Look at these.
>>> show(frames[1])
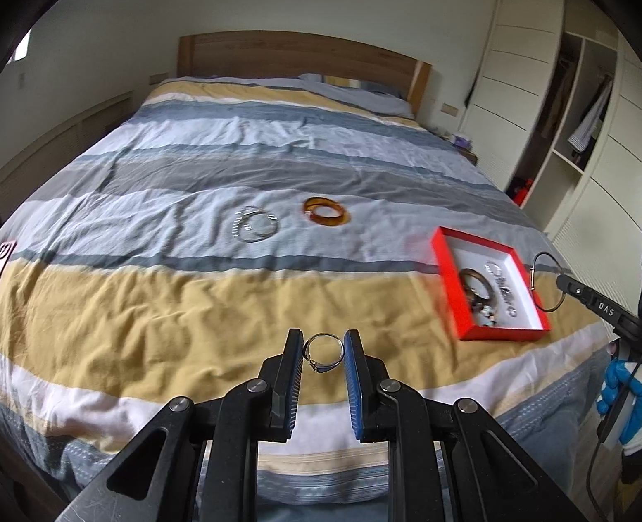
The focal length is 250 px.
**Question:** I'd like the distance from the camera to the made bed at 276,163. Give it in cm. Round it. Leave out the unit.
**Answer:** 55

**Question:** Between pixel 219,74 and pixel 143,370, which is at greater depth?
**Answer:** pixel 219,74

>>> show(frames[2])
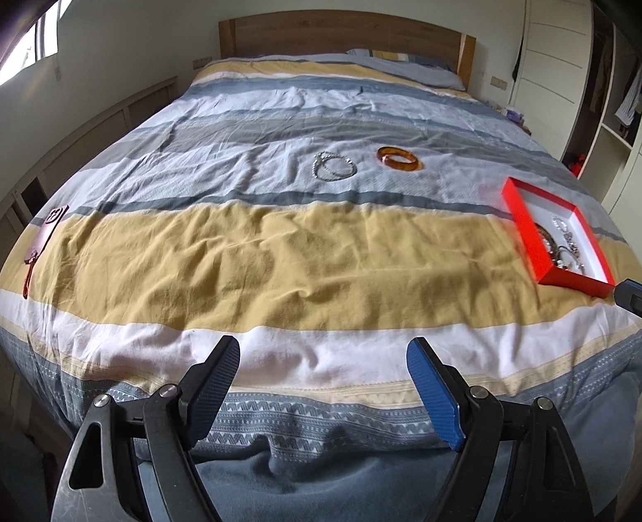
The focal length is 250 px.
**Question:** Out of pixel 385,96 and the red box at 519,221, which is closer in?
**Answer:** red box at 519,221

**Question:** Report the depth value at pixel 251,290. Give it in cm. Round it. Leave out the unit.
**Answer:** 23

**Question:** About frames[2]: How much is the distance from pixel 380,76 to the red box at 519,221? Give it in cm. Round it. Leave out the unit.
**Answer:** 125

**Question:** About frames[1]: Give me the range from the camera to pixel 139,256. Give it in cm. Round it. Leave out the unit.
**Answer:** 29

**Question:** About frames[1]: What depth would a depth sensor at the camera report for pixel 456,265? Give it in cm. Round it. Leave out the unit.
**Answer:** 41

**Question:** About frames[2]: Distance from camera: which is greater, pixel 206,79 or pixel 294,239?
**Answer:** pixel 206,79

